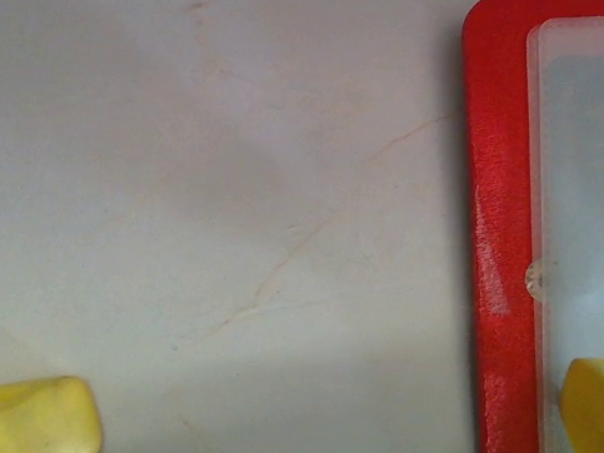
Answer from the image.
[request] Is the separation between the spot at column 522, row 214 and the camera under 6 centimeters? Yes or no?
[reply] No.
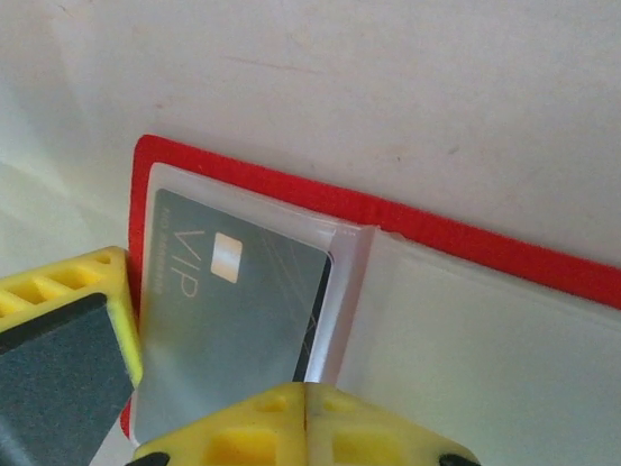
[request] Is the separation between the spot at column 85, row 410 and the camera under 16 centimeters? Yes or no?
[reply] Yes.
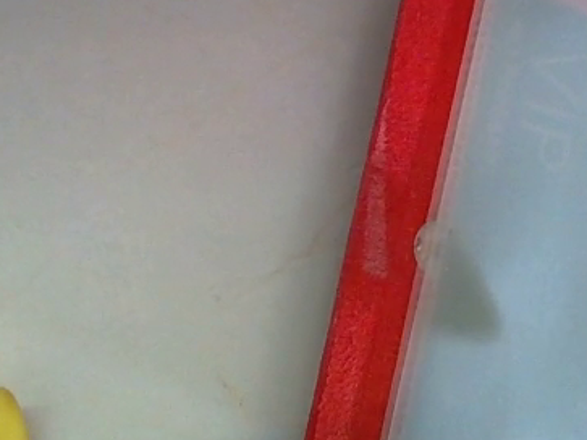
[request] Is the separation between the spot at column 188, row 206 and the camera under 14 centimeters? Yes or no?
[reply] Yes.
